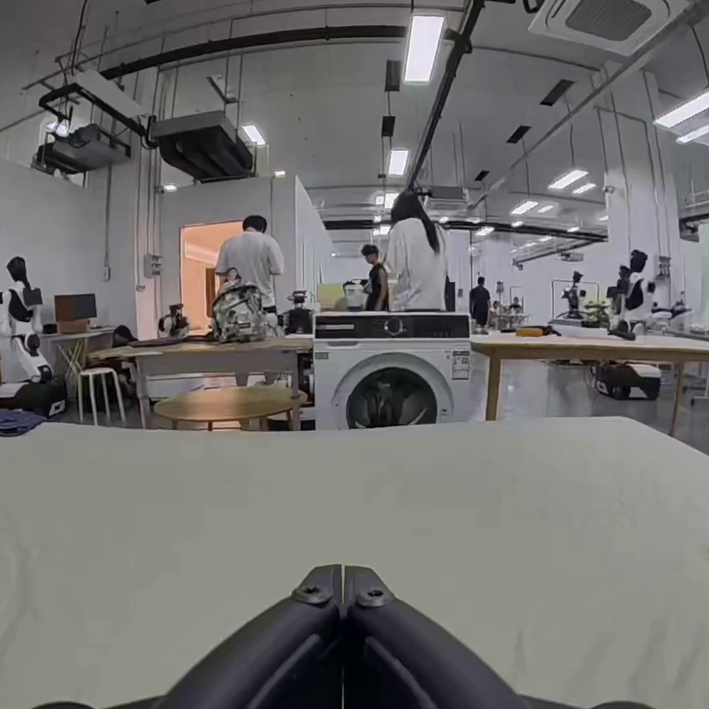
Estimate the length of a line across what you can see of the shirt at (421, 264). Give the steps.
Physical size ≈ 39.5 cm
Edges: (385, 264), (445, 264)
Size in the image = 445 - 385 = 60 px
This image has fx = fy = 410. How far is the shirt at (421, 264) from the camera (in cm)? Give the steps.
Depth = focal length * physical size / size in the image = 410 * 39.5 / 60 = 269.9 cm
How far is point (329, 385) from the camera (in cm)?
152.7
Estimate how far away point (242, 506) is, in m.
0.621
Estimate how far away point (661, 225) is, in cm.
486.1
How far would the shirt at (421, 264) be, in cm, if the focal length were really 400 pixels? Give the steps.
Depth = focal length * physical size / size in the image = 400 * 39.5 / 60 = 263.3 cm
